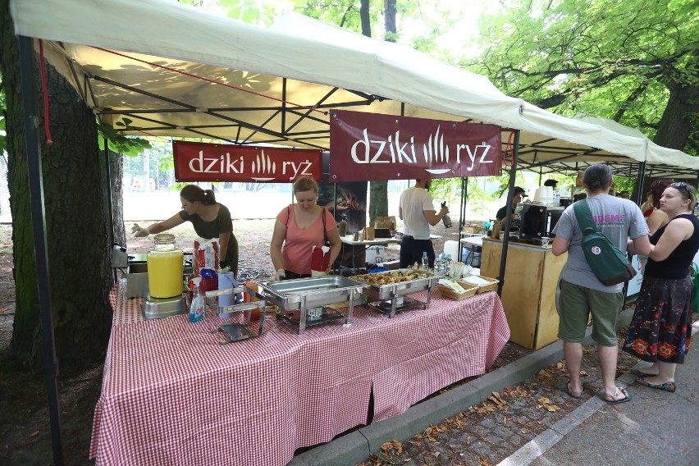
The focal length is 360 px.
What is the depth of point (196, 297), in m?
2.21
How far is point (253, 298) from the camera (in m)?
2.44
